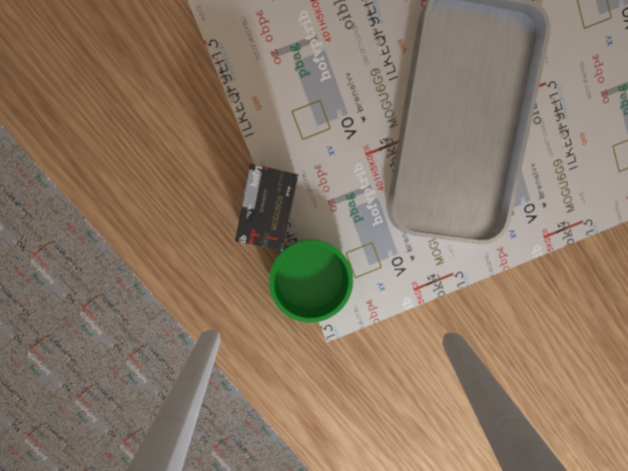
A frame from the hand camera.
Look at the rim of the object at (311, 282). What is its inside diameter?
7.2 centimeters
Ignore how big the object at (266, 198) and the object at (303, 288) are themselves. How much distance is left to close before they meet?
0.5 centimeters
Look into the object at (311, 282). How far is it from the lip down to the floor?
1.9 centimeters
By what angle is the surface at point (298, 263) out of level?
0°
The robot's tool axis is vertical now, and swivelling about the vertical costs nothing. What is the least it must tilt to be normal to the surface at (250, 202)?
0°
